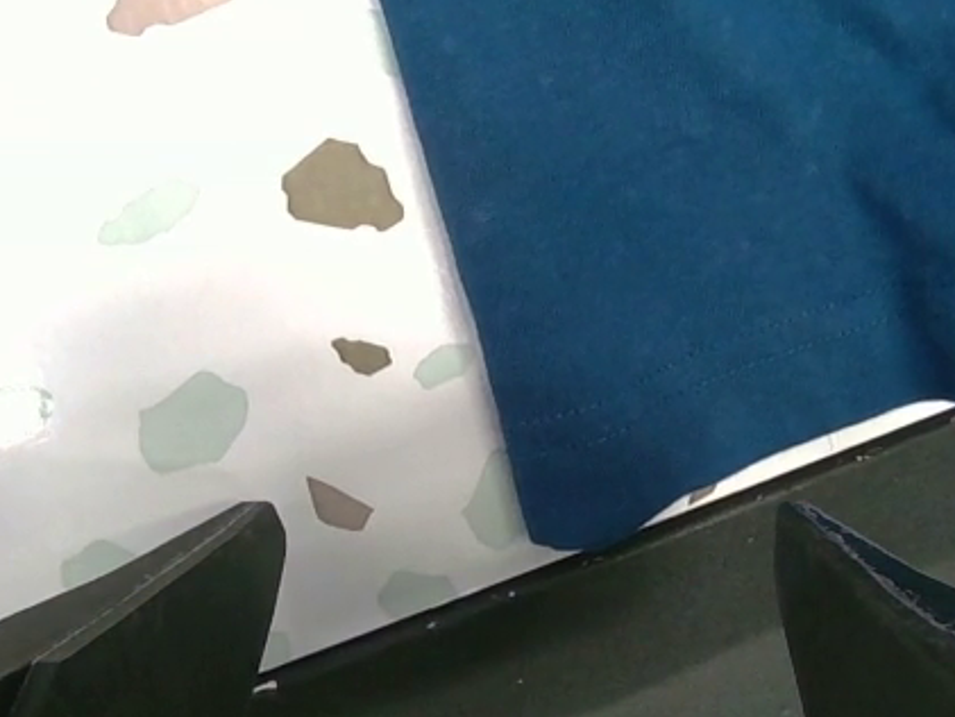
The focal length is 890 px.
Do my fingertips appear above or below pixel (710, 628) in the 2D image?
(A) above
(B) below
A
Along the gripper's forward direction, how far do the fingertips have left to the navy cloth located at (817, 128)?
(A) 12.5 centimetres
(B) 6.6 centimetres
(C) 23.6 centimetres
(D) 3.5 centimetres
B
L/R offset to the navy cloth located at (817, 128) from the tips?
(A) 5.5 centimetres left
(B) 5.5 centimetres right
B
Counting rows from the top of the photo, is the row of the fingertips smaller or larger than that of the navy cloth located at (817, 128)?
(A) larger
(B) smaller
A
